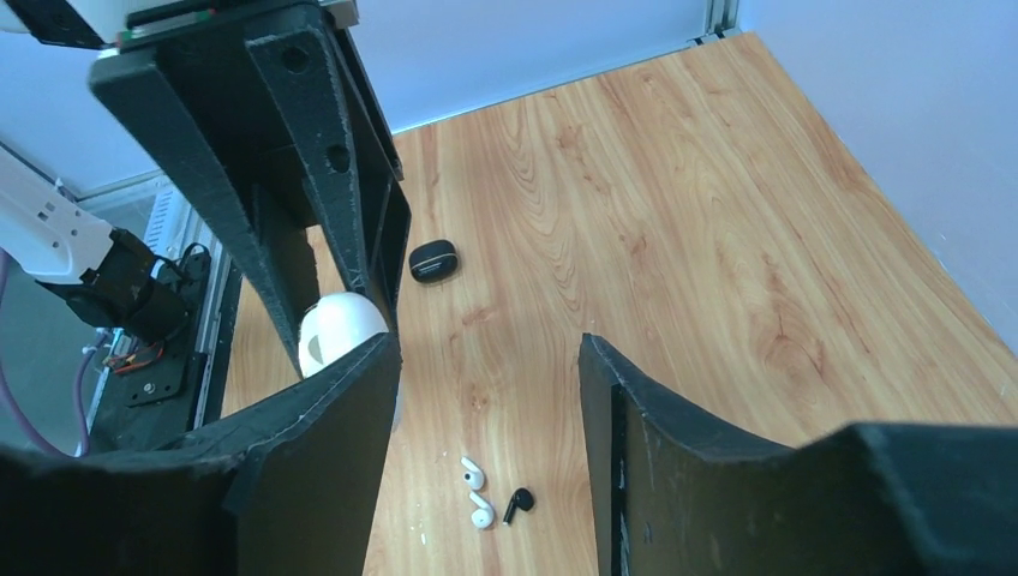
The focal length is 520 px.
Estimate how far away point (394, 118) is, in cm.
79.0
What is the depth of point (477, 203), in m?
0.62
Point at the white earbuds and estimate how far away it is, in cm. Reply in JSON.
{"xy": [483, 517], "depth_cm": 41.6}
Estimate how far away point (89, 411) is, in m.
0.57
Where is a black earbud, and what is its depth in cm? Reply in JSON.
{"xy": [519, 502], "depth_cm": 41.7}
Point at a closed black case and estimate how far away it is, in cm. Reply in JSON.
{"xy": [432, 259], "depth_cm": 55.5}
